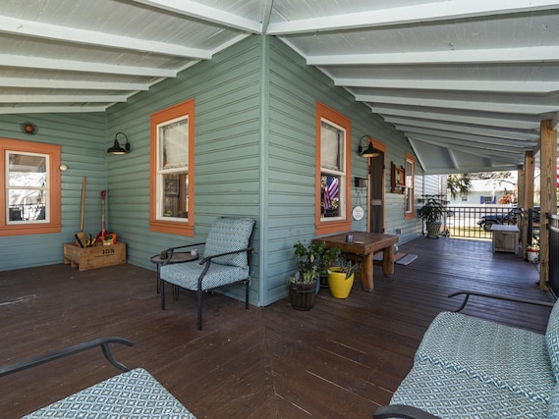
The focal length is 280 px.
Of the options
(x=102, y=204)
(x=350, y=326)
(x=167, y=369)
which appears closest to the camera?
(x=167, y=369)

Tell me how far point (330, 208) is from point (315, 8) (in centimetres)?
283

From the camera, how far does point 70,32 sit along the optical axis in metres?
2.72

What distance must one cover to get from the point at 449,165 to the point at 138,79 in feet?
31.2

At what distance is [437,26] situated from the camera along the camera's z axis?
2656 millimetres

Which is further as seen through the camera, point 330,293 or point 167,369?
point 330,293

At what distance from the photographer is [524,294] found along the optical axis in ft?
12.2

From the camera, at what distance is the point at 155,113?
4.61 m

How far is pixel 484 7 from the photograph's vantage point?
2153 millimetres

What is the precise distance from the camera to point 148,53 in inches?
134

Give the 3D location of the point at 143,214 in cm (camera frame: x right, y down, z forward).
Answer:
(-238, 9, 488)

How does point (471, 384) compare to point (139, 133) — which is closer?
point (471, 384)

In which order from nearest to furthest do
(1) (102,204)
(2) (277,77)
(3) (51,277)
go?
(2) (277,77) → (3) (51,277) → (1) (102,204)

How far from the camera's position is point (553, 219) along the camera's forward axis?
3.85 m

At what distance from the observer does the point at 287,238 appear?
11.6 ft

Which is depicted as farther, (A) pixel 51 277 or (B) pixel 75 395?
(A) pixel 51 277

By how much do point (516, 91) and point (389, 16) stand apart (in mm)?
2024

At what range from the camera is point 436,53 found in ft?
9.87

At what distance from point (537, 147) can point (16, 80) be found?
9.06 metres

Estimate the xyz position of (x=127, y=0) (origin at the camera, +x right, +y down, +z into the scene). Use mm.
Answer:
(-1349, -1853, 2456)

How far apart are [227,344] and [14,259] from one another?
15.5 feet

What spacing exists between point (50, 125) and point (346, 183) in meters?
5.42

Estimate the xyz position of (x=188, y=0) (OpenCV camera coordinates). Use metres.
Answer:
(-0.81, -1.85, 2.46)
